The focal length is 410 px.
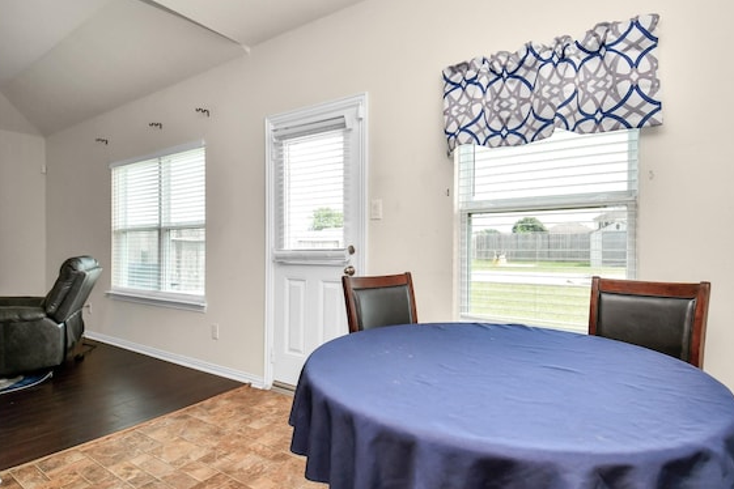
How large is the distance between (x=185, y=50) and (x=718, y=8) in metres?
3.61

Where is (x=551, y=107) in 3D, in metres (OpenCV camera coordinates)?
(0.91, -0.67, 2.01)

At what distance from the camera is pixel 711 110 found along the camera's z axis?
175 centimetres

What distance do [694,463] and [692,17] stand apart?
1937 mm

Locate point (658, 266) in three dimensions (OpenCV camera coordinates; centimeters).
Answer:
(134, 10, 187)

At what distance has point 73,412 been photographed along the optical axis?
2.72 meters

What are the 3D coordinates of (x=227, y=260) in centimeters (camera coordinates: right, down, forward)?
(-122, 14, 354)

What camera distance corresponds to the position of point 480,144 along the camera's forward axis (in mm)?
2215

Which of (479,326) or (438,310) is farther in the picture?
(438,310)

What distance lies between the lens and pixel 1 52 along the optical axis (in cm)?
428

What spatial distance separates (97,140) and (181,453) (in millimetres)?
4119

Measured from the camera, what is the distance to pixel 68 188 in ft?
17.3

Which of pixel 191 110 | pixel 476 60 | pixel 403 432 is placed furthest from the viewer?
pixel 191 110

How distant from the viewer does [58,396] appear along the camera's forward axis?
3006 mm

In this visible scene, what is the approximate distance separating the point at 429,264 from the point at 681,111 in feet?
4.63

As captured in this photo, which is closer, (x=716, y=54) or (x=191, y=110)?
(x=716, y=54)

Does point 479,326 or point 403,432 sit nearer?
point 403,432

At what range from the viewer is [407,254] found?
2.59 metres

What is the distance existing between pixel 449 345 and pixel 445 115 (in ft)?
4.84

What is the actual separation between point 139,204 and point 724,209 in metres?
4.84

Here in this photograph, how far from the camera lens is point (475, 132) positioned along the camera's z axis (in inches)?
87.6

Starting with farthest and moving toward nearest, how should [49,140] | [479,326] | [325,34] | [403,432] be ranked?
1. [49,140]
2. [325,34]
3. [479,326]
4. [403,432]

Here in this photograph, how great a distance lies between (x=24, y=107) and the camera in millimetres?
5212
